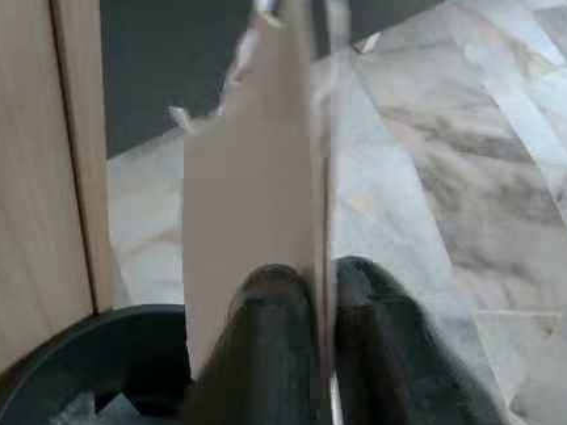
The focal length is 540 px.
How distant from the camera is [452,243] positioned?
0.995 m

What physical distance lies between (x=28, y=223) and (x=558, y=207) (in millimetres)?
1105

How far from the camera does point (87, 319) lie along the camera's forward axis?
18.00 inches

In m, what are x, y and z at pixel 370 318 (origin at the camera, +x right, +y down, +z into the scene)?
(0.012, 0.014, 0.071)

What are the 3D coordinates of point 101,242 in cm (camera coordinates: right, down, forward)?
(-12.5, 2.0, 36.0)

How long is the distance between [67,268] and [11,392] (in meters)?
0.146

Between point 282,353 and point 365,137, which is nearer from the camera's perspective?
point 282,353

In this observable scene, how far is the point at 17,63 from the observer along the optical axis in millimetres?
186

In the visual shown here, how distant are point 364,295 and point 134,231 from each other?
0.802 meters

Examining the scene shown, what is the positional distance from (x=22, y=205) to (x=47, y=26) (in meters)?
0.105

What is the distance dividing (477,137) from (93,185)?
1.025 meters

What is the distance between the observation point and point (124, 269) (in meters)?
0.804

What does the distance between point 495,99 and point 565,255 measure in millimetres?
397

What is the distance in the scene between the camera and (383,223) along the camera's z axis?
97.3 centimetres

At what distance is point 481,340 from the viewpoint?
2.981 ft

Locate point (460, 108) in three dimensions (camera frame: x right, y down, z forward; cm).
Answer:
(39.0, -23.0, 119.3)

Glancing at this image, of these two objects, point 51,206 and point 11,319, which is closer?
point 51,206

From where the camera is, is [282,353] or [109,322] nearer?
[282,353]

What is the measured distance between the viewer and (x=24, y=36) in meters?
0.179

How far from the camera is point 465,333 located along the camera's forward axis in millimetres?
905

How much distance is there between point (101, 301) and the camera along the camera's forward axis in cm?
44.0

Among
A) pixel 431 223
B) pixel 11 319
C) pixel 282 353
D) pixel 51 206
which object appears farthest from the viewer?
pixel 431 223

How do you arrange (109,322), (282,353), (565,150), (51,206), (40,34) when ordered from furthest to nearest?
(565,150) > (109,322) > (51,206) > (40,34) > (282,353)
